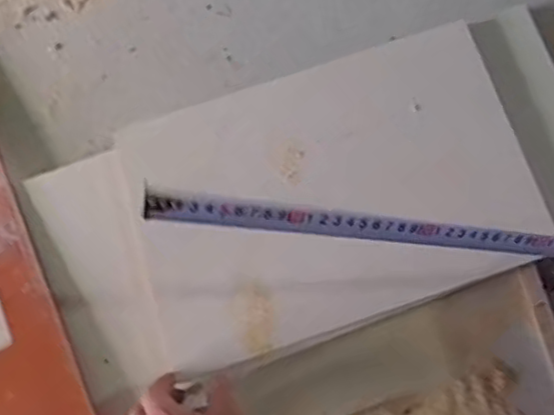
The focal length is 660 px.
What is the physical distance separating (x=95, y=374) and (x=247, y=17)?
395 millimetres

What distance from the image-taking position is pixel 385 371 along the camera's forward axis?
0.619 meters

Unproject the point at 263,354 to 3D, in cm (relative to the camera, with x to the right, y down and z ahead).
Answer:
(-1.0, 13.1, 60.8)

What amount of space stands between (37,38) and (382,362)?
0.507 meters

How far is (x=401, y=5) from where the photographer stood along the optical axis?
0.714 meters

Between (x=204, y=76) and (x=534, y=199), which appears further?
(x=204, y=76)

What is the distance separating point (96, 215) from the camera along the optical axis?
2.208ft

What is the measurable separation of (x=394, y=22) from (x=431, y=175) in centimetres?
18.5

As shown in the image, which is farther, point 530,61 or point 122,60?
point 122,60

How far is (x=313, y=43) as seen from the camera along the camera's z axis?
71.7 cm

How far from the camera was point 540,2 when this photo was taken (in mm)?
666

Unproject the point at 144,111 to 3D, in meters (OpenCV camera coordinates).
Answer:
(-0.139, -0.103, 0.719)

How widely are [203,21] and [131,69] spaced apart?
94mm

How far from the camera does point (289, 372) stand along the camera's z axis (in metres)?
0.625

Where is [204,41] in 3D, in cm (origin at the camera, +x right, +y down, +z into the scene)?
(-7.8, -18.2, 72.6)

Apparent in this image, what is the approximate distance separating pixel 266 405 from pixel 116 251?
0.676ft

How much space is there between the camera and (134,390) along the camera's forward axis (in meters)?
0.628

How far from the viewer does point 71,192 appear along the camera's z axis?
2.221 feet

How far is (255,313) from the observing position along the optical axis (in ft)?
2.015

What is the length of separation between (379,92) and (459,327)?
235 mm
